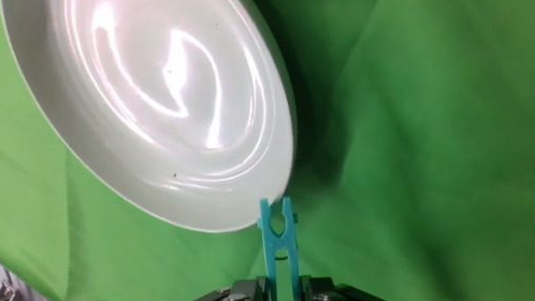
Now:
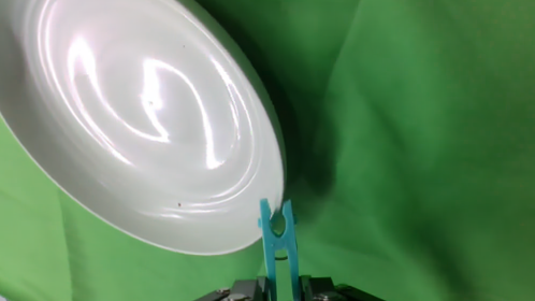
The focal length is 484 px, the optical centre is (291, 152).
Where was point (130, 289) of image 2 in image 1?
[126, 268]
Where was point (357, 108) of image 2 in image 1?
[368, 102]
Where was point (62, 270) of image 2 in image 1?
[62, 242]
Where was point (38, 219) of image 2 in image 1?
[44, 189]
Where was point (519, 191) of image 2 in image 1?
[519, 201]
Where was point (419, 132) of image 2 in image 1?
[426, 132]
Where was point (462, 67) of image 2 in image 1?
[475, 70]
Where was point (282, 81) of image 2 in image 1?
[297, 69]
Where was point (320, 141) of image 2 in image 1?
[328, 133]
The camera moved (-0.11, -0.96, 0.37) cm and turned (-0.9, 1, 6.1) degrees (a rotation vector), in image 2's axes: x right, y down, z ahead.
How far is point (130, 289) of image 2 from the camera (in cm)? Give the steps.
Match in image 1: (126, 268)
Lens distortion: small
Without the rotation = (126, 268) rotated by (0.9, -1, -6.1) degrees = (130, 278)
Parallax in y = 278 − 289 = -11 px
Pixels from centre = 278 − 152 = 126 px
Depth = (focal length × move down − pixels from centre × move ahead) ÷ parallax = (484 × (-0.96) − 126 × 0.37) ÷ (-11) = (-464.64 − 46.62) ÷ (-11) = -511.26 ÷ (-11) = 46.5 cm
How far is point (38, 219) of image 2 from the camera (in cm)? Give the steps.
Match in image 1: (44, 189)
Lens distortion: small
Without the rotation = (44, 189) rotated by (0.9, -1, -6.1) degrees = (39, 208)
Parallax in y = 208 − 219 = -11 px
Pixels from centre = 208 − 152 = 56 px
Depth = (focal length × move down − pixels from centre × move ahead) ÷ parallax = (484 × (-0.96) − 56 × 0.37) ÷ (-11) = (-464.64 − 20.72) ÷ (-11) = -485.36 ÷ (-11) = 44.1 cm
